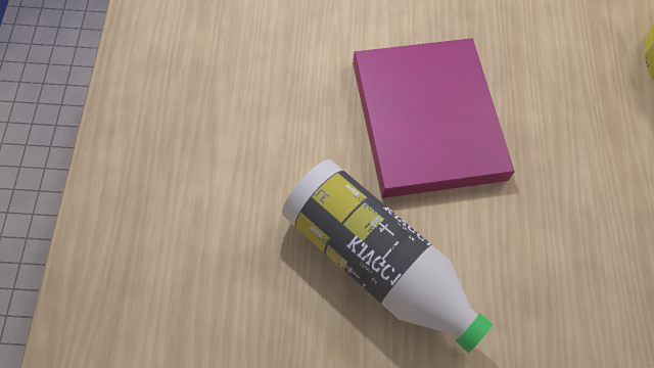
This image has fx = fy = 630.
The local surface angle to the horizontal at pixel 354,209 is 4°.
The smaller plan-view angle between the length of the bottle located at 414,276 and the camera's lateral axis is 43°.
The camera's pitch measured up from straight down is 24°.
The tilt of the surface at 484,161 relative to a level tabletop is 0°.
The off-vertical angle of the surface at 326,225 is 48°.
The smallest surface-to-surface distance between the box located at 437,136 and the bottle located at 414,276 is 1.9 cm.
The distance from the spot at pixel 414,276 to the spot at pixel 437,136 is 15.5 cm.
